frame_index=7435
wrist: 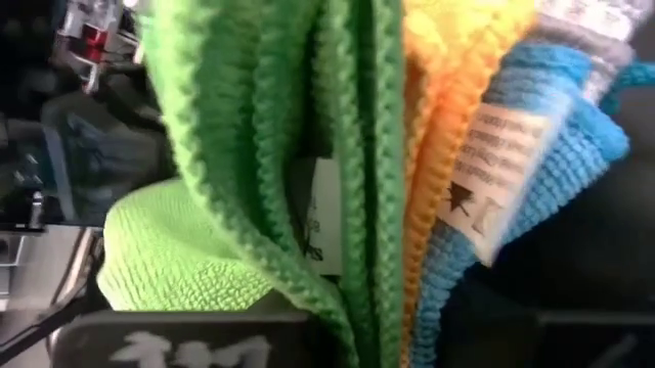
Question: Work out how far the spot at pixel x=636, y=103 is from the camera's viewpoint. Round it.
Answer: 11 centimeters

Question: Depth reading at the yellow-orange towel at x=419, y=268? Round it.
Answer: 7 centimeters

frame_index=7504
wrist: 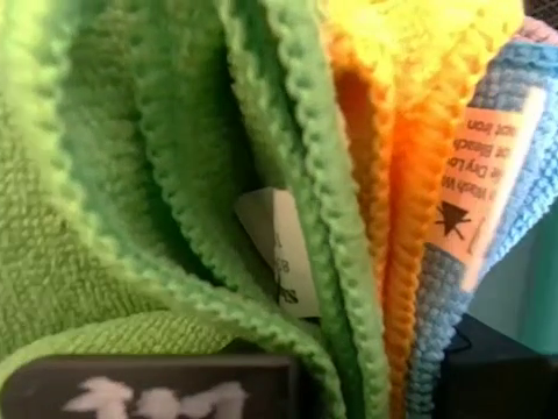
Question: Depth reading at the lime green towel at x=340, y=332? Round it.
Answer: 6 centimeters

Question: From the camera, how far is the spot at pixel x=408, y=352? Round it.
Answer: 6 centimeters

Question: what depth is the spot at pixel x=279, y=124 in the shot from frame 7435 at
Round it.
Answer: 8 centimeters

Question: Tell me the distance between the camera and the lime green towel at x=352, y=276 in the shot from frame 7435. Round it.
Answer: 7 centimeters

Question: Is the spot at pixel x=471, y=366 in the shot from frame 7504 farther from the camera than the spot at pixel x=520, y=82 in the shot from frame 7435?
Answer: No

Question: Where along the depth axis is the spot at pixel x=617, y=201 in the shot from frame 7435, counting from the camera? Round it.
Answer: 11 centimeters

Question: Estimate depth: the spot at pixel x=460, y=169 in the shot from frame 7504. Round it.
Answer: 7 centimeters

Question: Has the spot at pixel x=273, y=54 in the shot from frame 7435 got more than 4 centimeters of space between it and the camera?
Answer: Yes

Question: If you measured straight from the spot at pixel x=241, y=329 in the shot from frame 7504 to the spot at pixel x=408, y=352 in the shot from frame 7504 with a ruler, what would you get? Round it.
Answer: 3 centimeters

